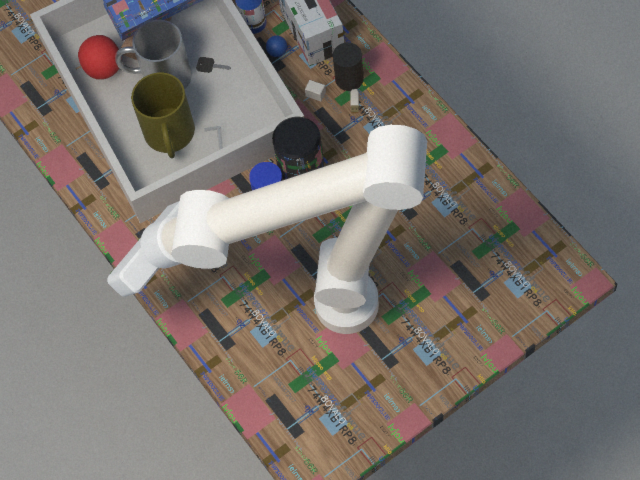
What's the distance to the cylinder at pixel column 348, row 66 from the camera position? Tell me briefly.
Approximately 2.31 m.

What is the direct line distance between the cylinder at pixel column 348, row 66 and the ball at pixel column 276, row 46? Tell me briefly.
Somewhere around 0.14 m.

What distance is the ball at pixel column 276, row 46 from the camera at? Tell me briefly.
Estimated at 2.38 m.

Give the depth of the mug at pixel column 158, row 46 relative to the camera. Tell me briefly.
The depth is 2.39 m.

So how far away from us is the spot at pixel column 392, row 231 in this picture? Tell me briefly.
Roughly 2.26 m.

